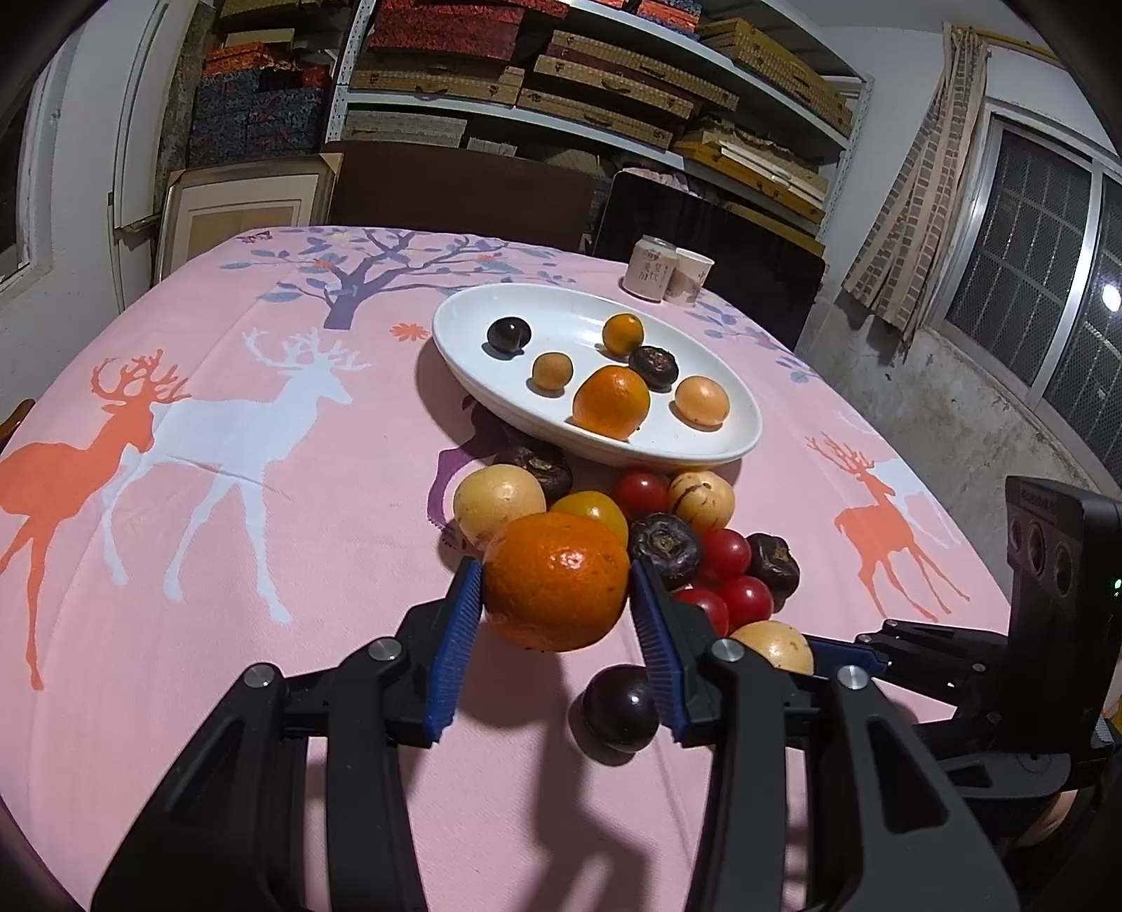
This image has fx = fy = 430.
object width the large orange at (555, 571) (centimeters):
4.0
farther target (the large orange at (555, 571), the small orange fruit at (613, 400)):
small orange fruit
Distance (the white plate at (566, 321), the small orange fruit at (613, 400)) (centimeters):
19.0
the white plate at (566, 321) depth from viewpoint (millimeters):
395
